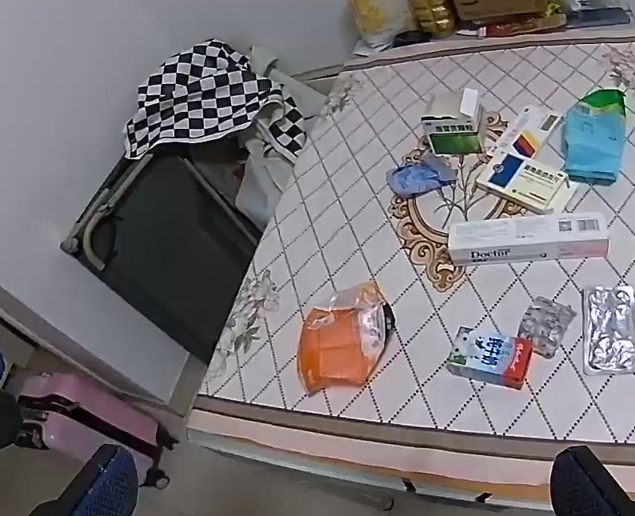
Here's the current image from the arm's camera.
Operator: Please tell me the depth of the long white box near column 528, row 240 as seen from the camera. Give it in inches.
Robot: Approx. 22.5 in
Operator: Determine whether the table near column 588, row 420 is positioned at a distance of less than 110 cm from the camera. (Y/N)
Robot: Y
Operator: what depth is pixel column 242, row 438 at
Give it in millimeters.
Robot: Approx. 604 mm
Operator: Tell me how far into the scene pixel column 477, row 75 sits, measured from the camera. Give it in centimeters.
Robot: Approx. 86.7 cm
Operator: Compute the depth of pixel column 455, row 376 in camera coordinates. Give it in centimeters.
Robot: Approx. 53.5 cm
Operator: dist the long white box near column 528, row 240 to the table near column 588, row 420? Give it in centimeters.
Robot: Approx. 23.4 cm
